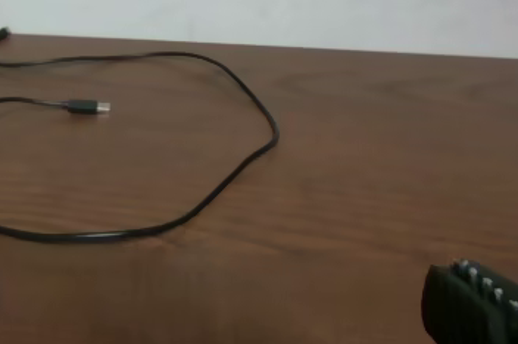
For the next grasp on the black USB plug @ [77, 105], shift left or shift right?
From what I can see, left.

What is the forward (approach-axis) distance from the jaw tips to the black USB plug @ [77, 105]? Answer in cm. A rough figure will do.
Still 35cm.

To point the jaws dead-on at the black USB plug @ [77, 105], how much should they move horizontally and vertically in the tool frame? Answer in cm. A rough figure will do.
It's 13cm to the left and 12cm down.

